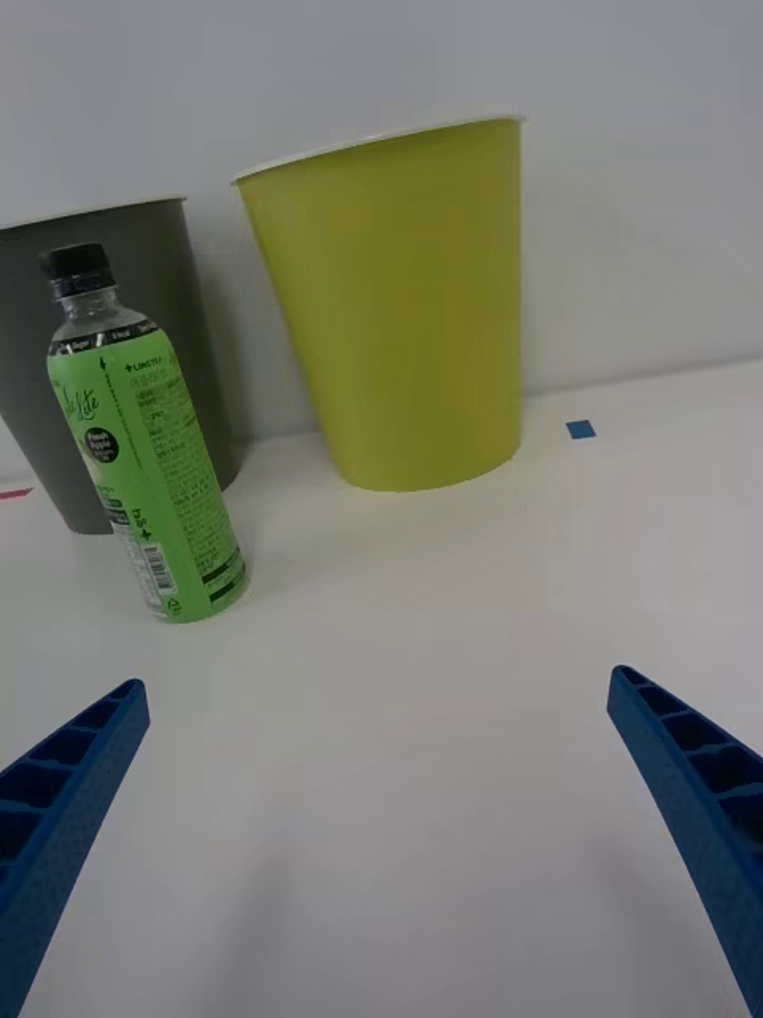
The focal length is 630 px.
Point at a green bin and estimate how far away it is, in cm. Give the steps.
Pixel: (398, 304)
Opposite edges: (374, 140), (455, 482)
Apparent span = √((455 − 374)² + (482 − 140)²) = 351 px
Actual span ≈ 22.8 cm
Depth = focal length × actual span / apparent span = 630 × 22.8 / 351 = 40.9 cm
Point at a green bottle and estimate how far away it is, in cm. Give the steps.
Pixel: (140, 452)
Opposite edges: (65, 246), (208, 615)
Apparent span = √((208 − 65)² + (615 − 246)²) = 396 px
Actual span ≈ 20.5 cm
Depth = focal length × actual span / apparent span = 630 × 20.5 / 396 = 32.6 cm
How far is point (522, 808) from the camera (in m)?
0.222
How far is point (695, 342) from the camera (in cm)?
58.2
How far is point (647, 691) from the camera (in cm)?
13.7
